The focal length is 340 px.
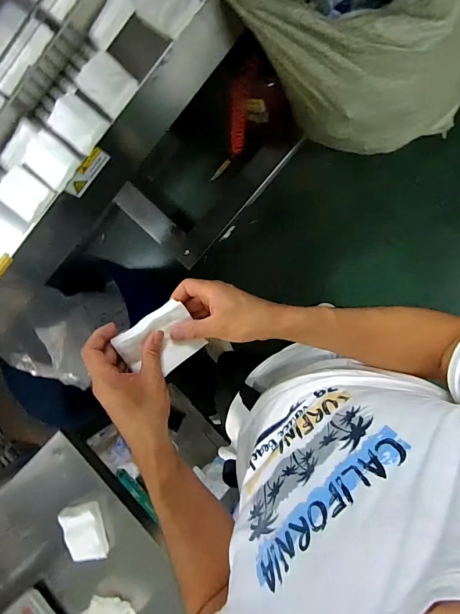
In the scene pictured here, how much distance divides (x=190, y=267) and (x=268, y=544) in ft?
3.934

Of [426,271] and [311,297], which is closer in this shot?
[426,271]

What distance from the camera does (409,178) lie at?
1336 mm

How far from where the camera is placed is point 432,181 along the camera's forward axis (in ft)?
4.316

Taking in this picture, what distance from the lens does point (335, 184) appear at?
4.702ft

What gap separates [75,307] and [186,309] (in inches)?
33.26

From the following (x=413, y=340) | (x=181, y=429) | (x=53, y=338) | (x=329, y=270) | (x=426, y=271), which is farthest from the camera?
(x=329, y=270)

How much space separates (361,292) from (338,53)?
3.365 feet

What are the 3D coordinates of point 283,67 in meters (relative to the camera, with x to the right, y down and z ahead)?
(0.120, -0.532, 0.748)

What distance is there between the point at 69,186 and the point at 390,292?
4.367 feet

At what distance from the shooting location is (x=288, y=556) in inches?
10.01

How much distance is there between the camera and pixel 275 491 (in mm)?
322

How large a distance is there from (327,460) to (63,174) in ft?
2.048

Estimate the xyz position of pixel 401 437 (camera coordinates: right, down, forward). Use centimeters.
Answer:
(13.5, 10.2, 26.4)

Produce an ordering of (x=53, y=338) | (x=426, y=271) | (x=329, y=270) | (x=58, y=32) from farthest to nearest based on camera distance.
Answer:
(x=329, y=270), (x=426, y=271), (x=53, y=338), (x=58, y=32)

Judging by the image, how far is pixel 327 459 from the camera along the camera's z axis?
0.299m

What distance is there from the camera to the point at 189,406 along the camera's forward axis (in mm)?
1253

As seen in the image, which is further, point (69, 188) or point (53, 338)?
point (53, 338)

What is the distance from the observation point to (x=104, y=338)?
0.415 m

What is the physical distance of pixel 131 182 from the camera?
131.0cm

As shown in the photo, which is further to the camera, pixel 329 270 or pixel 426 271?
pixel 329 270

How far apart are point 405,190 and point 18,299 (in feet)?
4.782

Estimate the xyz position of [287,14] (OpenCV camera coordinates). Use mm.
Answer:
(110, -555, 639)
